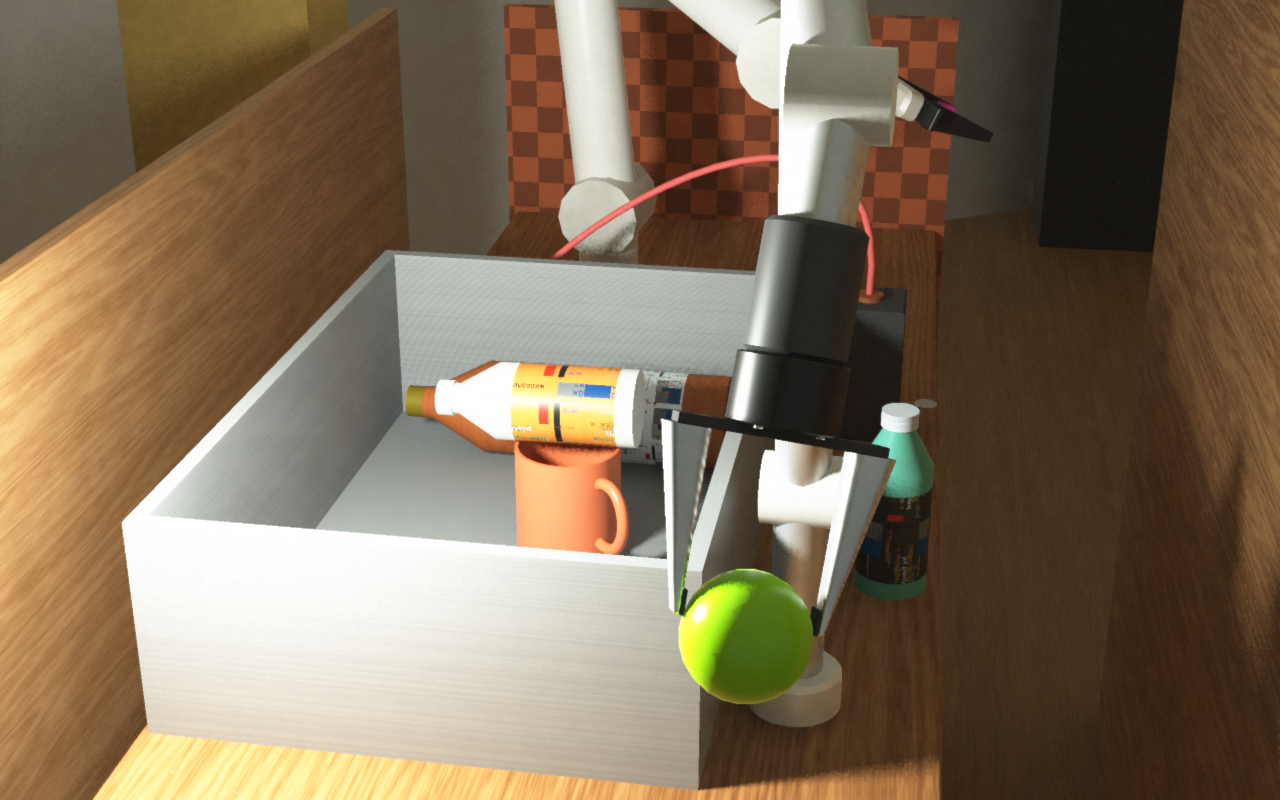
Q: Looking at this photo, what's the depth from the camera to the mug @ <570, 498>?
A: Around 1.47 meters.
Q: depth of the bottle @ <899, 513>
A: Around 1.43 meters.
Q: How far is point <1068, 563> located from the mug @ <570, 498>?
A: Around 1.82 meters.
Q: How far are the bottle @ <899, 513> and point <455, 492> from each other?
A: Around 0.43 meters.
